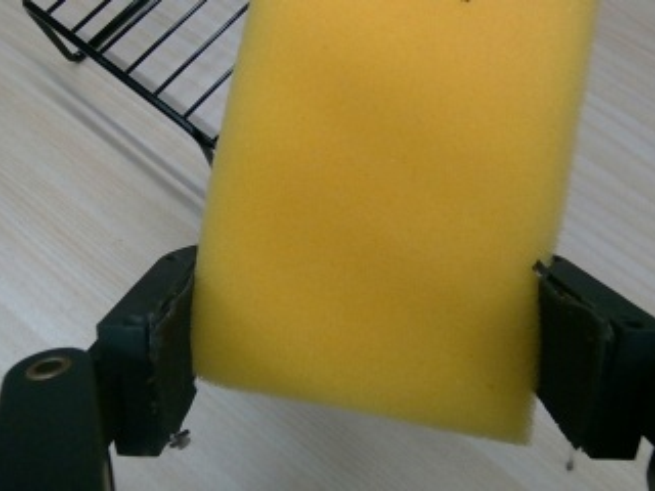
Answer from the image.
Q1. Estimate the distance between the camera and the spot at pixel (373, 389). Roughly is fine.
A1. 9 centimeters.

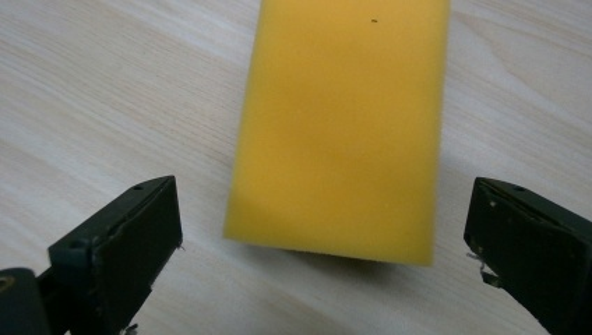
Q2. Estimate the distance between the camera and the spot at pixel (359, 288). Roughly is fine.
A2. 13 centimeters.

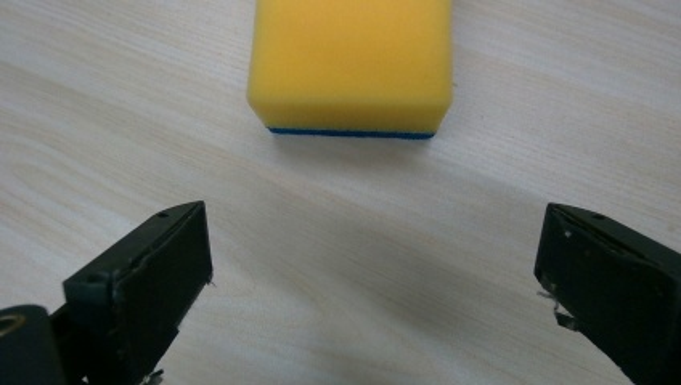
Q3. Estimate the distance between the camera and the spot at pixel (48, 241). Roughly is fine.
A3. 15 centimeters.

